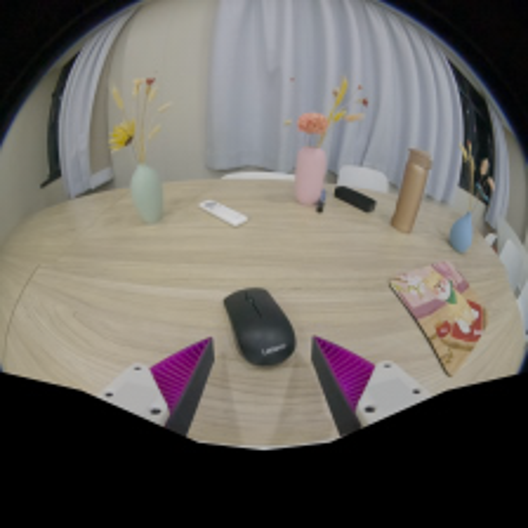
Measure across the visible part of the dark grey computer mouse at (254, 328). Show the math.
Physical size ≈ 5.5 cm
Opposite edges: (234, 335), (285, 318)
Apparent size = √((285 − 234)² + (335 − 318)²) = 54 px
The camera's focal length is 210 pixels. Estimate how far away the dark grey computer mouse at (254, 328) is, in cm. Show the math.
Distance from the camera = focal length × physical size ÷ apparent size = 210 × 5.5 ÷ 54 = 21.4 cm
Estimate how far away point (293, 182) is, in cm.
64.6
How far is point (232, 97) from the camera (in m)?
0.72
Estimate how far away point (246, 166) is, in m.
1.01
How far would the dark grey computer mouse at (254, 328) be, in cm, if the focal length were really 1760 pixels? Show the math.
Distance from the camera = focal length × physical size ÷ apparent size = 1760 × 5.5 ÷ 54 = 179.3 cm
